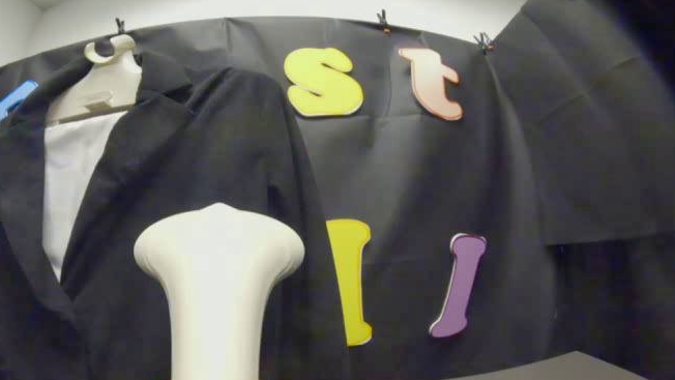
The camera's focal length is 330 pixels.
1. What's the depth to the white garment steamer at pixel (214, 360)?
9.9 cm.
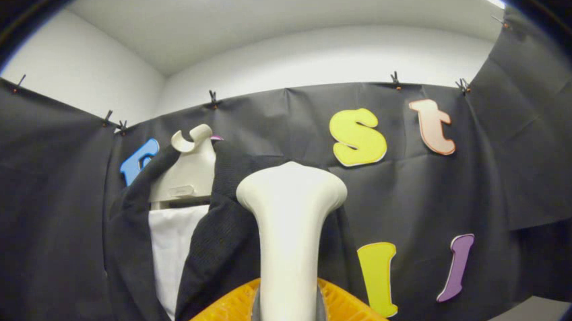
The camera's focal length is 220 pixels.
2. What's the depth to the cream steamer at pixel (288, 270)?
10.3 cm.
